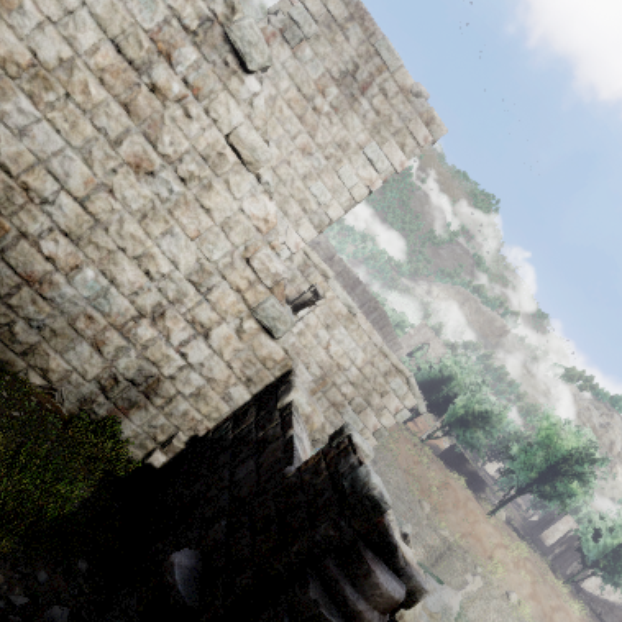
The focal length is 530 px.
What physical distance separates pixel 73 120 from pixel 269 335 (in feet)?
14.3

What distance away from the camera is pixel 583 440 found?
45275 mm

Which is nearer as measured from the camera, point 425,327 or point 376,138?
point 376,138

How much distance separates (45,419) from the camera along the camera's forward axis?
8561 millimetres

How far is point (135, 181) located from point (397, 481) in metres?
37.7

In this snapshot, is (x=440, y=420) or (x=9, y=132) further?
(x=440, y=420)

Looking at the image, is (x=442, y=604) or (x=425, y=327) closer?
(x=442, y=604)

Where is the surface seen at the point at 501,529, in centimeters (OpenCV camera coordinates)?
(1796, 2055, 4666)

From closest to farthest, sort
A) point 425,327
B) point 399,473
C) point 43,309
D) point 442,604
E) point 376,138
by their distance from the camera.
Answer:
1. point 43,309
2. point 376,138
3. point 442,604
4. point 399,473
5. point 425,327

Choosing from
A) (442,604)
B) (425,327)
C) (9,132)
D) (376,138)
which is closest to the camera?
(9,132)

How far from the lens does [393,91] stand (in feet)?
43.6

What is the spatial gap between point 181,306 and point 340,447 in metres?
4.61

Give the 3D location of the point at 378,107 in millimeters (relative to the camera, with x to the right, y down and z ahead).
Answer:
(1738, -5026, 13309)

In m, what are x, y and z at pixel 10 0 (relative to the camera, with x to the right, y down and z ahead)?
(-4.01, -4.16, 7.82)

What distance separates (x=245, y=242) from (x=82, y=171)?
2571mm

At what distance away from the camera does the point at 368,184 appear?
44.4ft

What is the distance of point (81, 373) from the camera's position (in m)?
9.10

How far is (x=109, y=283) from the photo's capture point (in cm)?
882

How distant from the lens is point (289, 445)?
7124 millimetres

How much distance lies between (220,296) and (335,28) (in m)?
7.91

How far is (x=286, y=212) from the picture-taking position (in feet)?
44.4

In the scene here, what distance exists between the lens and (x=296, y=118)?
13.3 metres

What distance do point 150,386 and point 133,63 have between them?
505 cm
